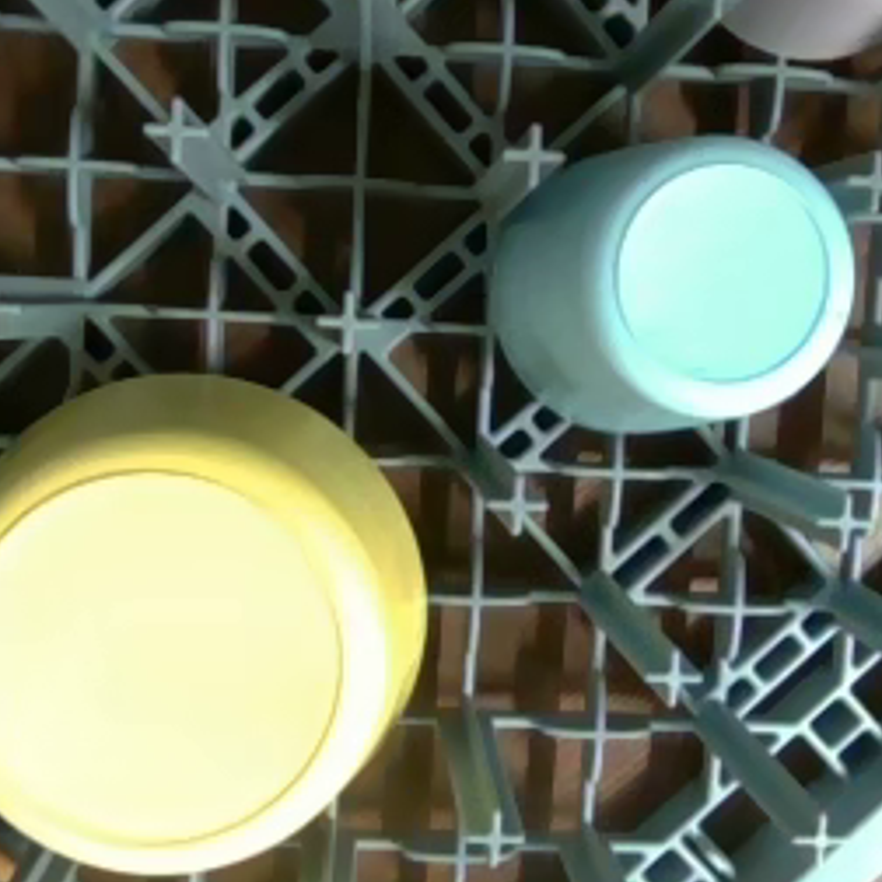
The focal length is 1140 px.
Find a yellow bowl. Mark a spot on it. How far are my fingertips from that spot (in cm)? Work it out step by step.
Where the fingertips would meet: pixel (456, 829), depth ≈ 9.5 cm
Yellow bowl: pixel (176, 593), depth ≈ 23.8 cm
Ahead = object depth - fingertip depth = 23.8 - 9.5 = 14.3 cm
Right of the fingertips ≈ -5.9 cm
Down from the fingertips ≈ 0.3 cm
Distance = sqrt(ahead^2 + right^2 + down^2) = sqrt(14.3^2 + (-5.9)^2 + 0.3^2) = 15.5 cm
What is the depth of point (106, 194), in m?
0.315
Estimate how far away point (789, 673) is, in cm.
33.7
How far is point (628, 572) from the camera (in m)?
0.333
